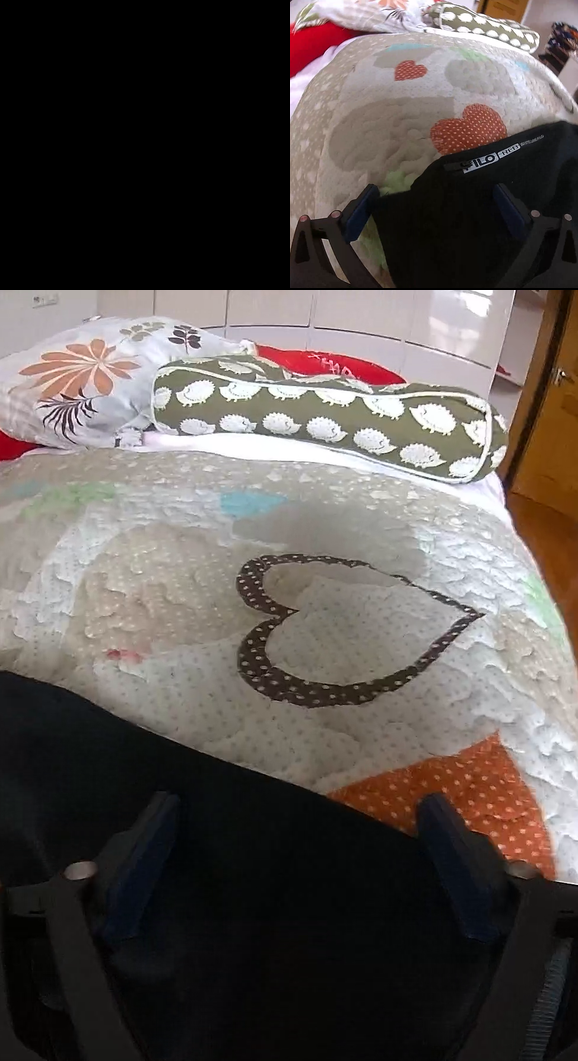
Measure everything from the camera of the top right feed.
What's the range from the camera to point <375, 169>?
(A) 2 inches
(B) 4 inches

B

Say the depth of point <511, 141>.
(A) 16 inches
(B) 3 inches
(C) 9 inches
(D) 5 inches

D

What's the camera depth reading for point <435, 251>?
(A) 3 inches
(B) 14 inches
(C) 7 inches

A

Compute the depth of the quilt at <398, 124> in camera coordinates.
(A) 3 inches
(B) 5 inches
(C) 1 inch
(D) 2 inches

B

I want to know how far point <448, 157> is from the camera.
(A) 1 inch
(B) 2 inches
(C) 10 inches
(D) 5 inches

D

